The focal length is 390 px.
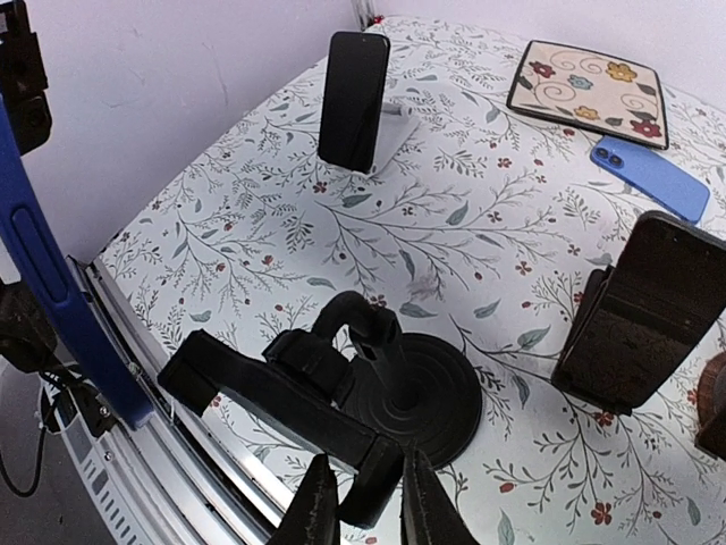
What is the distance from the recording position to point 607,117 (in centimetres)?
39.1

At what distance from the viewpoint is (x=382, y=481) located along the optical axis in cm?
7.8

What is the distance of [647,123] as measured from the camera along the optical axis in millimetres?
370

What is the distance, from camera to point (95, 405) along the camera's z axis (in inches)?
12.88

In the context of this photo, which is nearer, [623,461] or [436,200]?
[623,461]

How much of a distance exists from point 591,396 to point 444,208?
22.4 cm

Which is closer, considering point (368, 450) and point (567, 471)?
point (368, 450)

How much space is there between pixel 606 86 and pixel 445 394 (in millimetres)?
469

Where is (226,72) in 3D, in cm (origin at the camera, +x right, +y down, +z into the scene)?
(-23.4, -33.4, 56.5)

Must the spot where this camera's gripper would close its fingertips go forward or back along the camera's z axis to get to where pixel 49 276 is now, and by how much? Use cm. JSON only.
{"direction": "back", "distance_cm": 4.7}

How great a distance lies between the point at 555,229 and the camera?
336 mm

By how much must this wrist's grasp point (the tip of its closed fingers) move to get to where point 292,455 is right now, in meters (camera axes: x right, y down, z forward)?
(-0.059, 0.094, 0.184)

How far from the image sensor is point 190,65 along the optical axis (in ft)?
1.669

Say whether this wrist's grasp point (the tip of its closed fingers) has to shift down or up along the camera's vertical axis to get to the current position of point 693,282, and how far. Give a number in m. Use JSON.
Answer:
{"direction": "up", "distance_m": 0.046}

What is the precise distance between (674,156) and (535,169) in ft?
0.642

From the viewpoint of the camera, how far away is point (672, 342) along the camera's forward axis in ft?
0.578

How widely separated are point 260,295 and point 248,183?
0.170 metres

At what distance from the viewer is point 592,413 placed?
0.802ft

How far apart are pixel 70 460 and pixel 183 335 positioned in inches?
8.08

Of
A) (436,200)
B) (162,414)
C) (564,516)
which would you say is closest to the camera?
(564,516)

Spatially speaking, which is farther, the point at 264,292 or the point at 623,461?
the point at 264,292

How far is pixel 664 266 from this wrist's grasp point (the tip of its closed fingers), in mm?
177

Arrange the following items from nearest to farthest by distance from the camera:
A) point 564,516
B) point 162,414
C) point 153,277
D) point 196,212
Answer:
1. point 564,516
2. point 162,414
3. point 153,277
4. point 196,212

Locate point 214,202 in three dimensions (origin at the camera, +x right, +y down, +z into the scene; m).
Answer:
(-0.189, -0.085, 0.458)

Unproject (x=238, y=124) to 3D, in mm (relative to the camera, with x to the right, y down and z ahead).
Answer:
(-196, -226, 550)

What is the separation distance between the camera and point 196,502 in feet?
0.867

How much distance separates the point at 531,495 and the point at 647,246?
18.6 centimetres
